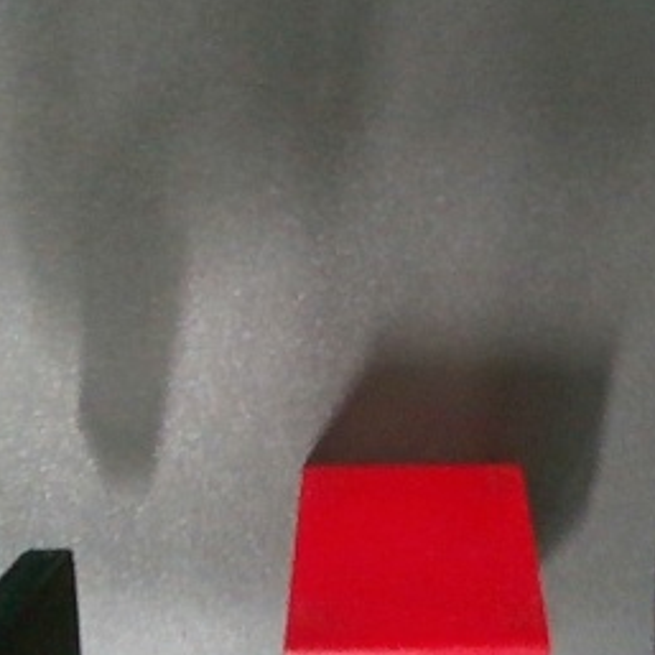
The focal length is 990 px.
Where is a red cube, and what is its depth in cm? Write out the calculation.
Position in the image: (419, 615)
Edges: (286, 634), (546, 634)
Span in pixels = 546 - 286 = 260 px
Physical span ~ 3.4 cm
Distance = focal length * physical span / span in pixels = 990 * 3.4 / 260 = 12.9 cm
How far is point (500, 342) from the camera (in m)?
0.144
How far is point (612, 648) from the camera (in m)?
0.176
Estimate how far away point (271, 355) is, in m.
0.145
